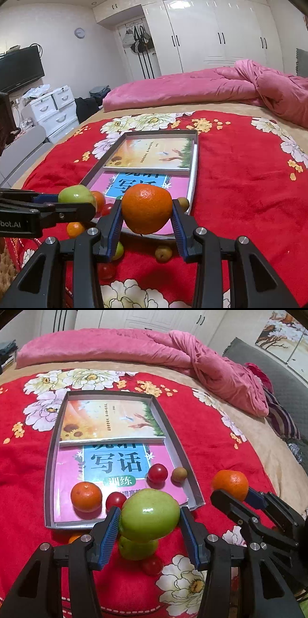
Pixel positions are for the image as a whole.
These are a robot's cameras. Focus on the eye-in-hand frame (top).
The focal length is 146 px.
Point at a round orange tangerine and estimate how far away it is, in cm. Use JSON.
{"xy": [147, 209], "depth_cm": 9.6}
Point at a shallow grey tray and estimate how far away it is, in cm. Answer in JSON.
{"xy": [193, 187], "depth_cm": 21.5}
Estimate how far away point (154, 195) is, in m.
0.10
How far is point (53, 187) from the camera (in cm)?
36.3
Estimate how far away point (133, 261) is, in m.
0.17
